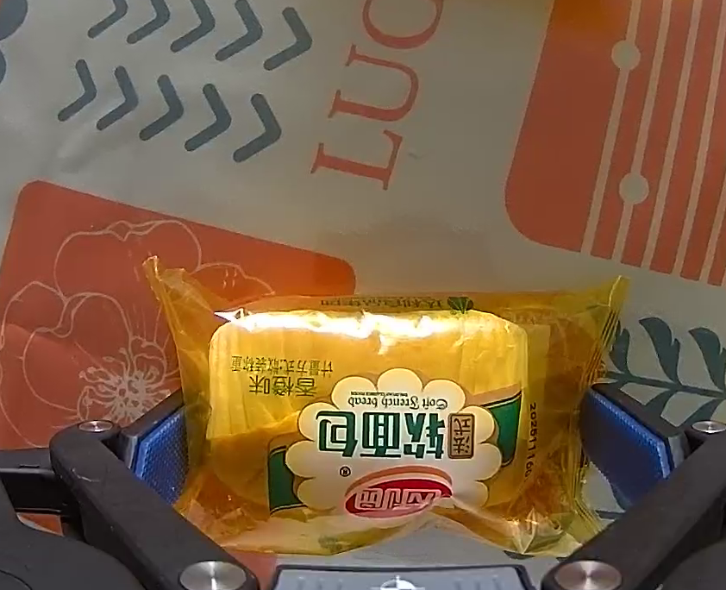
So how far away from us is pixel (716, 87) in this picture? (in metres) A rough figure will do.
About 0.15 metres
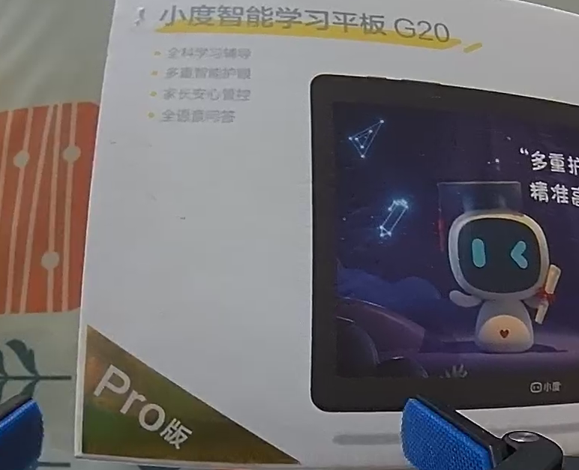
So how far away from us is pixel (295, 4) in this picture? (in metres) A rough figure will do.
About 0.19 metres
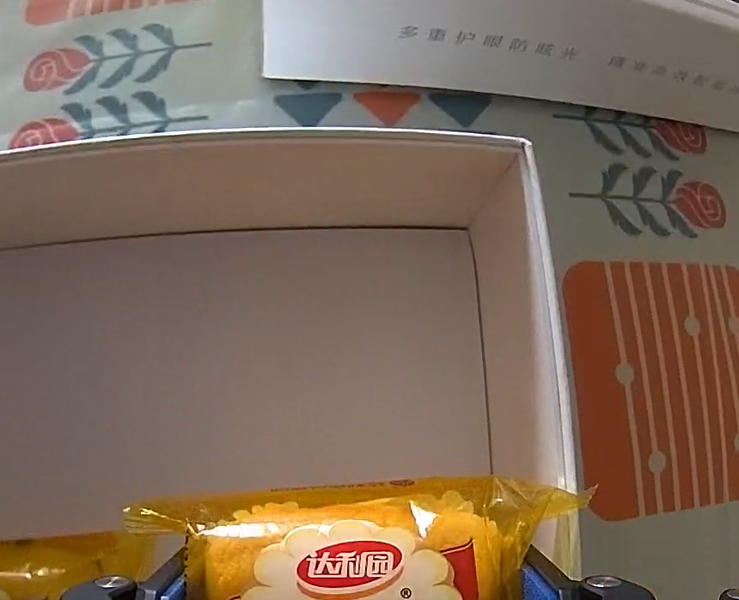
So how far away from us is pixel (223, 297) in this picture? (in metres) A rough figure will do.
About 0.21 metres
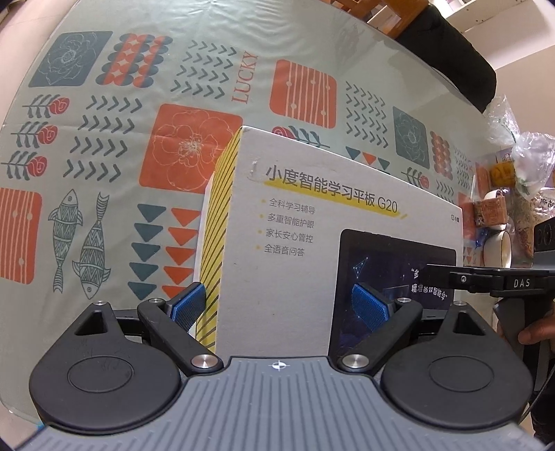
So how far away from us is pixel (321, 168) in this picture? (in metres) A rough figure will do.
About 0.15 metres
